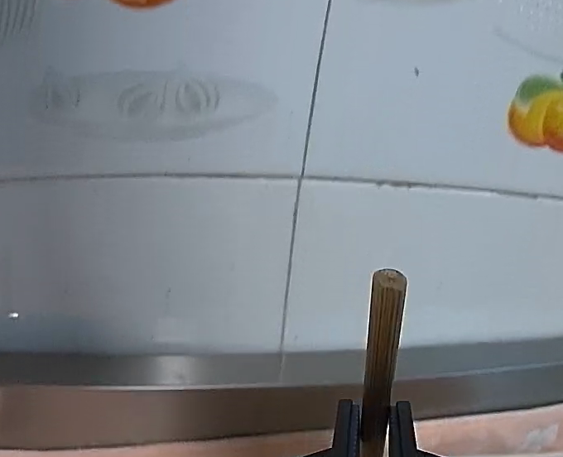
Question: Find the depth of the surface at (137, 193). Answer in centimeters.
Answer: around 23.5 centimeters

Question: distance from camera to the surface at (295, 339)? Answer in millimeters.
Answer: around 291 millimeters

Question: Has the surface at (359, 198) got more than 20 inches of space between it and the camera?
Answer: no

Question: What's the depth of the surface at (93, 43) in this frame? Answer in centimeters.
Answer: around 19.8 centimeters

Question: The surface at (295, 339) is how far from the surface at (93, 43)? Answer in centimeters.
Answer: around 19.3 centimeters

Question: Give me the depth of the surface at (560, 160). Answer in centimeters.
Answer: around 25.2 centimeters

